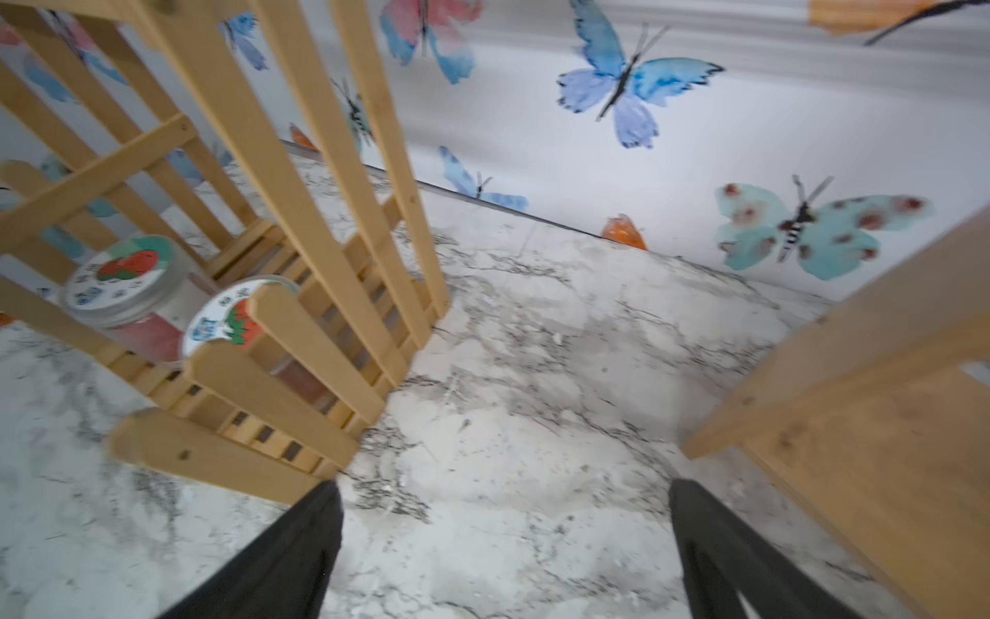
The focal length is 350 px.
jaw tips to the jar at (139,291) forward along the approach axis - 17.9 cm
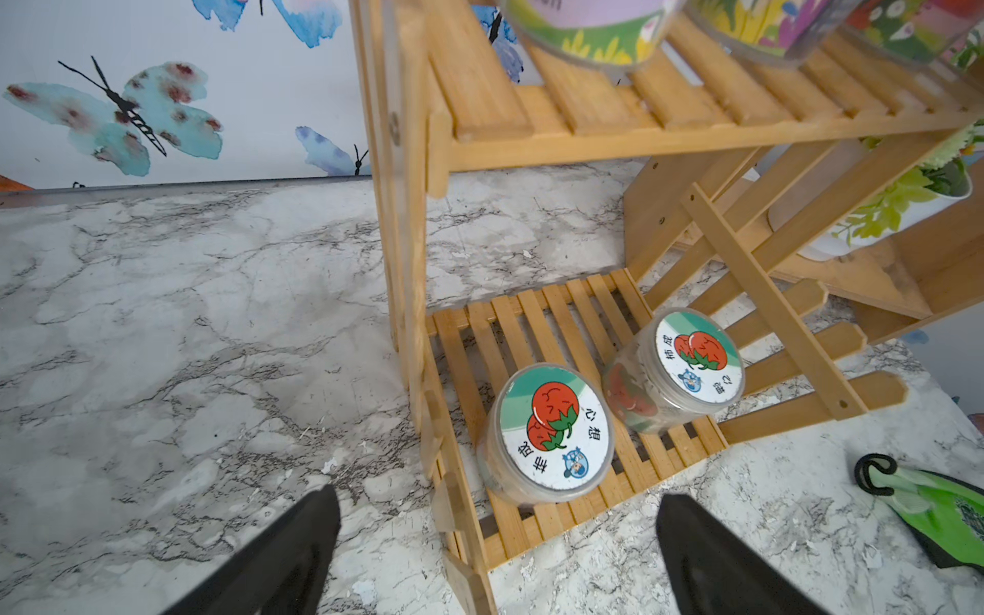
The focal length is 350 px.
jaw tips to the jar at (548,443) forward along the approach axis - 9.9 cm
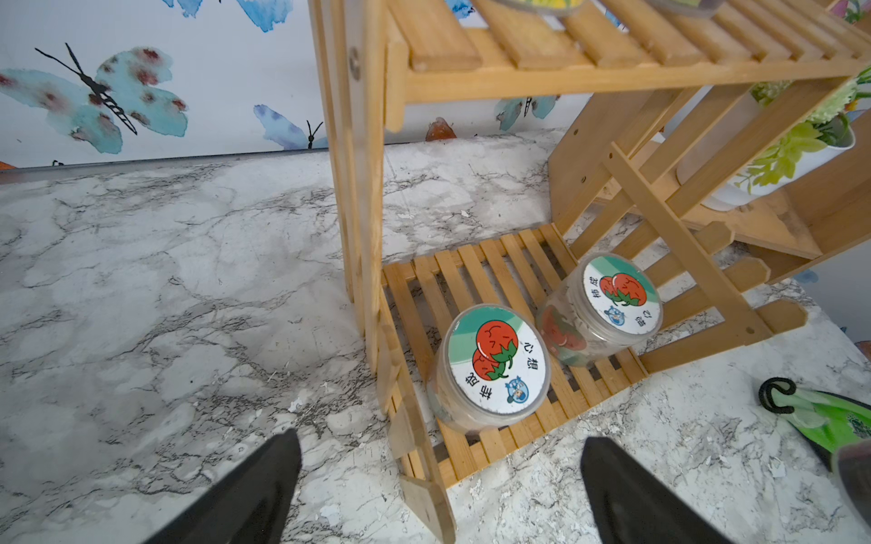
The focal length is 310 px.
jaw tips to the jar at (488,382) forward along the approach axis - 9.7 cm
